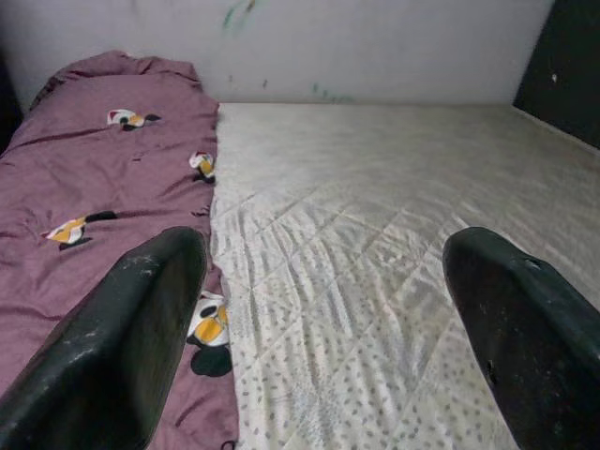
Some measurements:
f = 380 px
The camera sees the spot at (187, 232) at a depth of nine centimetres.
distance from the spot at (152, 175) to the spot at (261, 290) is roughly thirty-eight centimetres
Along the optical axis, the spot at (562, 265) is offset behind the spot at (261, 290) by eleven centimetres.
Seen from the camera, of the spot at (152, 175) and the spot at (177, 404) the further one is the spot at (152, 175).
The distance separating the spot at (460, 386) and the spot at (187, 232) is roughly fifty-one centimetres.
Along the camera's viewing axis, the spot at (130, 225) is sixty-seven centimetres out.
Straight-line distance, the spot at (562, 265) to the spot at (177, 404): seventy centimetres.
